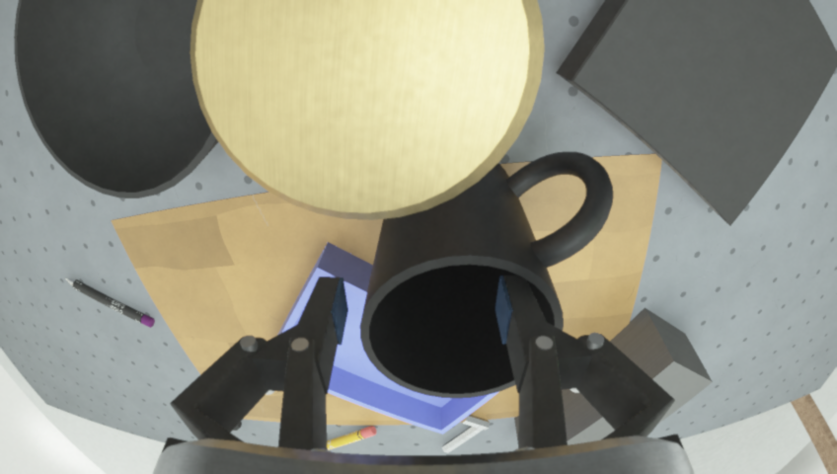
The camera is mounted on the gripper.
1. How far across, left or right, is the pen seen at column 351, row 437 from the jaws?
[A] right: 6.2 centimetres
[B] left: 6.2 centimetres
B
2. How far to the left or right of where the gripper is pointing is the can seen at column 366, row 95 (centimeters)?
left: 1.1 centimetres
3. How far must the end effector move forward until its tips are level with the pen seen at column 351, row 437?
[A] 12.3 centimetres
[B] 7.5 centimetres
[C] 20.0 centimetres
B
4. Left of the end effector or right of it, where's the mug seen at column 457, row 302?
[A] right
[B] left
A
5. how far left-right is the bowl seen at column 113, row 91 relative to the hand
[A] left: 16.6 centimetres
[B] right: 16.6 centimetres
A
